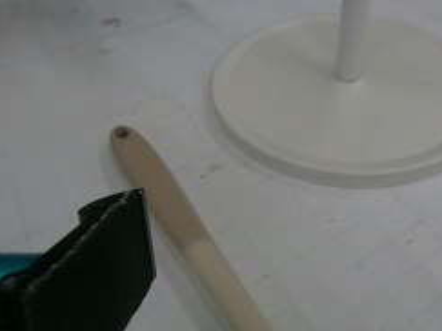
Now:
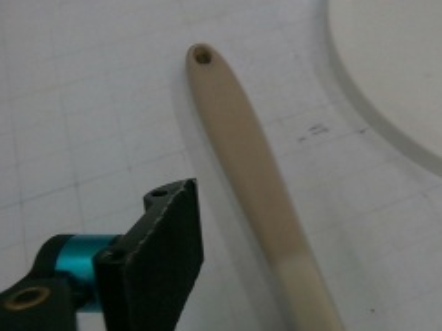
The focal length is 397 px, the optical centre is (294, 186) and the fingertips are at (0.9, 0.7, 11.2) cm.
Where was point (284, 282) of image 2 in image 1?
[194, 261]
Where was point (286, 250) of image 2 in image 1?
[192, 238]
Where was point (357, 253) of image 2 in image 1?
[251, 241]
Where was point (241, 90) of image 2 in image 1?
[152, 149]
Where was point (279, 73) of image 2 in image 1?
[182, 138]
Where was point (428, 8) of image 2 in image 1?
[282, 79]
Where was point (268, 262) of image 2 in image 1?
[181, 252]
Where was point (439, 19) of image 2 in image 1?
[290, 84]
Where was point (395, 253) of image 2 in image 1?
[279, 235]
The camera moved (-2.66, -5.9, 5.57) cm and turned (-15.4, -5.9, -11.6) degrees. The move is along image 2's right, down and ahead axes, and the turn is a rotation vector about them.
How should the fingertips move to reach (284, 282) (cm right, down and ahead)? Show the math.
In image 1: (194, 261)
Lens distortion: small
Without the rotation = (194, 261) rotated by (15.4, 5.9, 11.6) degrees = (235, 137)
Parallax in y = 137 − 282 = -145 px
Pixels from centre = 137 − 186 = -49 px
Depth = (focal length × move down − pixels from centre × move ahead) ÷ parallax = (397 × (-5.9) − (-49) × 5.57) ÷ (-145) = (-2342.3 − (-272.93)) ÷ (-145) = -2069.37 ÷ (-145) = 14.3 cm
Right of the camera = (x − centre x) × depth ÷ focal length = (284 − 294) × 14.3 ÷ 397 = -0.4 cm
Down from the camera = (y − centre y) × depth ÷ focal length = (282 − 186) × 14.3 ÷ 397 = 3.5 cm
From the fingertips = (right, down, depth) − fingertips = (-0.4, 3.5, 14.3) − (0.9, 0.7, 11.2) = (-1.3, 2.8, 3.1) cm
Between the fingers? no
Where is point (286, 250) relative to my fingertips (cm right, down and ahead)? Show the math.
In image 1: (192, 238)
Lens distortion: small
Without the rotation = (192, 238) rotated by (15.4, 5.9, 11.6) degrees = (237, 114)
Parallax in y = 114 − 250 = -136 px
Pixels from centre = 114 − 186 = -72 px
Depth = (focal length × move down − pixels from centre × move ahead) ÷ parallax = (397 × (-5.9) − (-72) × 5.57) ÷ (-136) = (-2342.3 − (-401.04)) ÷ (-136) = -1941.26 ÷ (-136) = 14.3 cm
Right of the camera = (x − centre x) × depth ÷ focal length = (286 − 294) × 14.3 ÷ 397 = -0.3 cm
Down from the camera = (y − centre y) × depth ÷ focal length = (250 − 186) × 14.3 ÷ 397 = 2.3 cm
From the fingertips = (right, down, depth) − fingertips = (-0.3, 2.3, 14.3) − (0.9, 0.7, 11.2) = (-1.2, 1.6, 3.1) cm
Between the fingers? no
